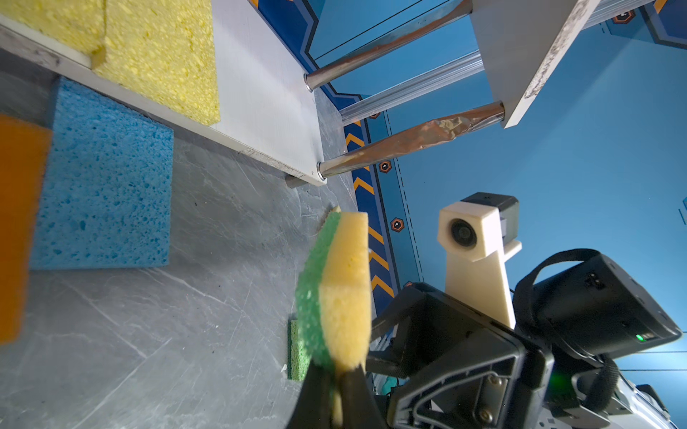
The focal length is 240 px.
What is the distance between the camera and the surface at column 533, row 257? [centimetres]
65.9 cm
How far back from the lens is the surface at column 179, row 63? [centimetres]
17.5 cm
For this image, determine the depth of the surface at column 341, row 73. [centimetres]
41.4 cm
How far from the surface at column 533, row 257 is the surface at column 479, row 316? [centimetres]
66.4 cm
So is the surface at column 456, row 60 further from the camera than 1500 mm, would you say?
no
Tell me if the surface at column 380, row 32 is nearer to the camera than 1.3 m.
yes
